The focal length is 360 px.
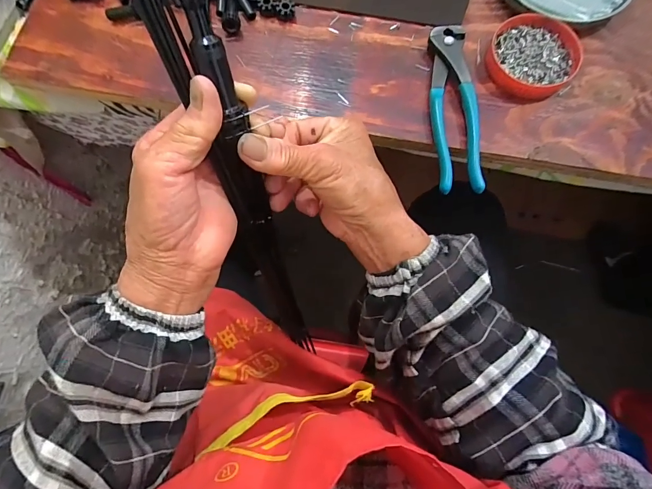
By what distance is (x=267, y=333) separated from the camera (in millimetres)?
405

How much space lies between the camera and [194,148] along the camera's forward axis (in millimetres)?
202

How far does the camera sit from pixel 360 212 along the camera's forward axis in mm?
242

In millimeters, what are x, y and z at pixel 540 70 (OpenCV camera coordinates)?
(204, -166, 343)

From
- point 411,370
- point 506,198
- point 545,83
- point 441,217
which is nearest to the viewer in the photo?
point 411,370

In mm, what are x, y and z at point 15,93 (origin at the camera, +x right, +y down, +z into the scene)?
(-356, -173, 411)

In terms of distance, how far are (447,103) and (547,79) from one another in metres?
0.097

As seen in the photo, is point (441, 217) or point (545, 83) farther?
point (441, 217)

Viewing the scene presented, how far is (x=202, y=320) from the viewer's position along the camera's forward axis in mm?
253

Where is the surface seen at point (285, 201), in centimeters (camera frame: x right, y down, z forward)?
(-3.1, -3.2, 27.3)

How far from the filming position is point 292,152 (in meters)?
0.233

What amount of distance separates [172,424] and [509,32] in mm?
445

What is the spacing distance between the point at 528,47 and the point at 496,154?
115 mm

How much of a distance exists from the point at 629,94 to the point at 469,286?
279 millimetres

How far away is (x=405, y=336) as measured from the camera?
23.6cm

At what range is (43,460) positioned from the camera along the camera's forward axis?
189mm

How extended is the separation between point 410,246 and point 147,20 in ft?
0.658

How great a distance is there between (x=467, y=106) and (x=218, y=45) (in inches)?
9.00

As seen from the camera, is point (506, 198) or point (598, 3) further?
point (506, 198)

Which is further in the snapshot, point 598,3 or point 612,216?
point 612,216

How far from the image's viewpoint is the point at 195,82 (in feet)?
0.633

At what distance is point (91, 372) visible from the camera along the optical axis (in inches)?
7.73

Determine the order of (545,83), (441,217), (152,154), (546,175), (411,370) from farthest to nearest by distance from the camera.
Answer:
(441,217) → (546,175) → (545,83) → (411,370) → (152,154)
